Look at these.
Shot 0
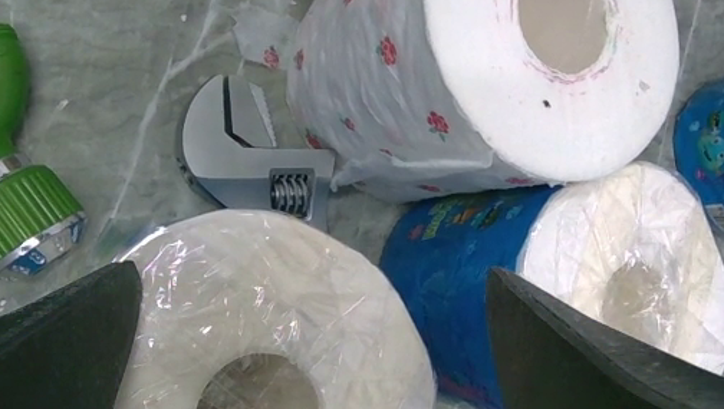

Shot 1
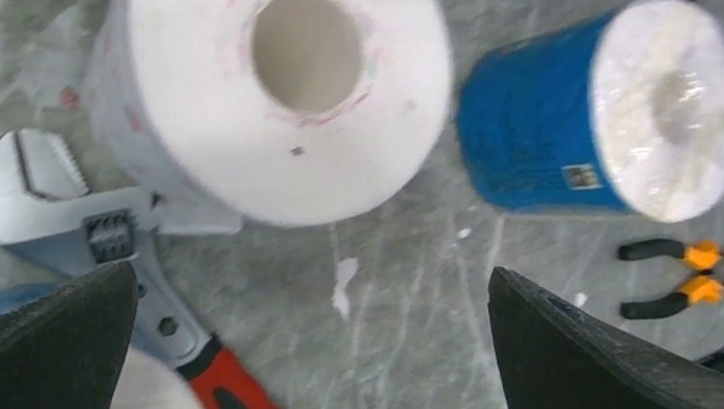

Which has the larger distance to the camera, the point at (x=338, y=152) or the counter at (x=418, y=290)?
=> counter at (x=418, y=290)
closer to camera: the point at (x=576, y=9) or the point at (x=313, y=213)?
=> point at (x=313, y=213)
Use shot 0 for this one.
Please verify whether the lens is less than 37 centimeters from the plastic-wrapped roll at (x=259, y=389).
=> yep
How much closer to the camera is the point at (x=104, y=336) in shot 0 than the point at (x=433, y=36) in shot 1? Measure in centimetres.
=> 9.2
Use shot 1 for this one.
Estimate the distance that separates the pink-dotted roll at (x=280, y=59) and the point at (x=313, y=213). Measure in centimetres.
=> 5.0
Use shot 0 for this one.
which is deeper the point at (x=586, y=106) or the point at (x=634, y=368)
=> point at (x=586, y=106)
